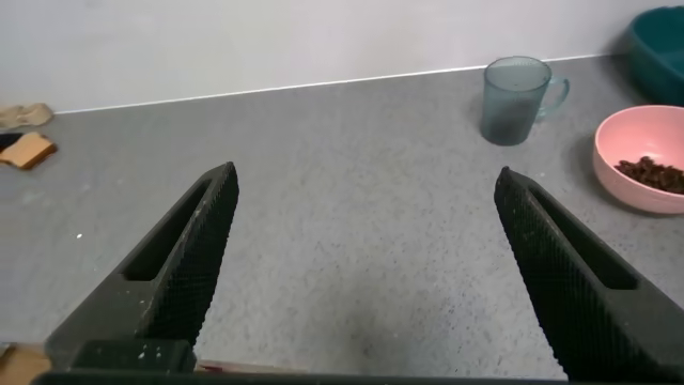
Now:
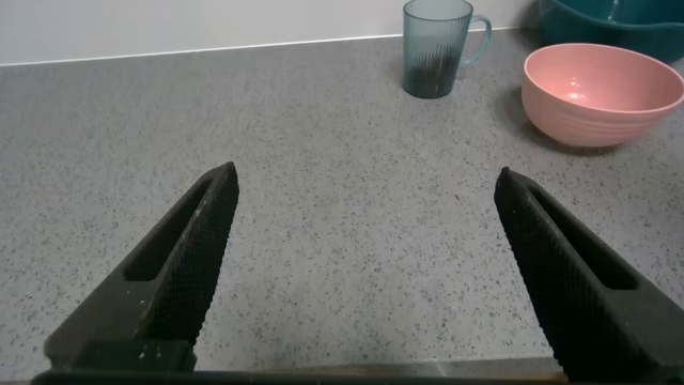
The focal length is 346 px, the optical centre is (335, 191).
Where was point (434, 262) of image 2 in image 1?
[496, 310]
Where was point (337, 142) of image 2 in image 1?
[421, 191]
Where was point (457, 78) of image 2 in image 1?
[535, 123]
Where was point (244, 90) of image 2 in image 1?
[341, 132]
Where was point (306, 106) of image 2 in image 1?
[394, 151]
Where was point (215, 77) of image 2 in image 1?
[316, 117]
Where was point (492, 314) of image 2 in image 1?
[539, 359]
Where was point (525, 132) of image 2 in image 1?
[594, 187]
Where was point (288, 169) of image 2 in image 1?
[381, 215]
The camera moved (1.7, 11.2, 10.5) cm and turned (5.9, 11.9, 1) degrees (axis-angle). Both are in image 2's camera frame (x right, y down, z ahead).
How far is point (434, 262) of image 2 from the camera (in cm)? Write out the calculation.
Match in image 1: (496, 310)
Lens distortion: small
Without the rotation = (496, 310) rotated by (-5.9, -11.9, -1) degrees = (422, 339)
Disparity in y = 339 − 262 = 77 px
Pixels from centre = 339 − 191 = 148 px
Depth = (focal length × move down − pixels from centre × move ahead) / disparity = (346 × 11.2 − 148 × 10.5) / 77 = (3875.2 − 1554) / 77 = 2321.2 / 77 = 30.1 cm
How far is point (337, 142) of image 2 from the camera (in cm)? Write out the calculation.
Match in image 1: (421, 191)
Lens distortion: small
Without the rotation = (421, 191) rotated by (-5.9, -11.9, -1) degrees = (348, 226)
Disparity in y = 226 − 142 = 84 px
Pixels from centre = 226 − 191 = 35 px
Depth = (focal length × move down − pixels from centre × move ahead) / disparity = (346 × 11.2 − 35 × 10.5) / 84 = (3875.2 − 367.5) / 84 = 3507.7 / 84 = 41.8 cm
